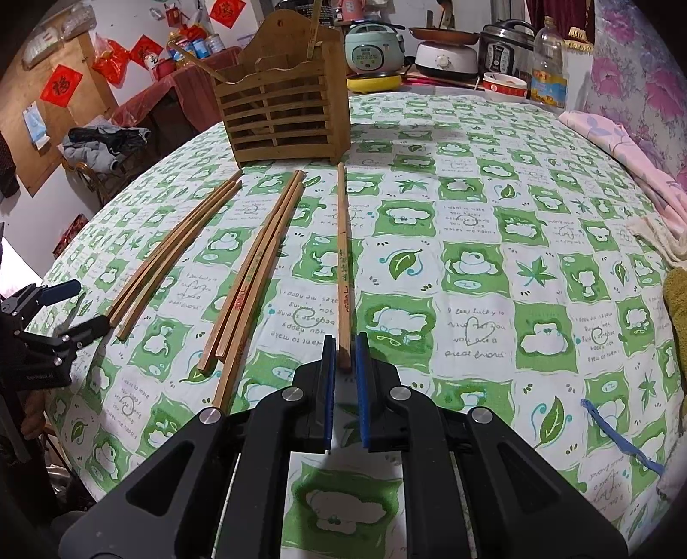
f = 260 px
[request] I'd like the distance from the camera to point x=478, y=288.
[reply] ~5.6 inches
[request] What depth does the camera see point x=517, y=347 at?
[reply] ~4.5 inches
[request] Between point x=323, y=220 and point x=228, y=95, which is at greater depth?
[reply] point x=228, y=95
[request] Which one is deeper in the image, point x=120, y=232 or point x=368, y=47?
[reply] point x=368, y=47
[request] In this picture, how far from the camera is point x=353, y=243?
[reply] ~7.1 inches
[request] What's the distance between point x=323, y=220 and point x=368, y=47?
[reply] ~34.1 inches
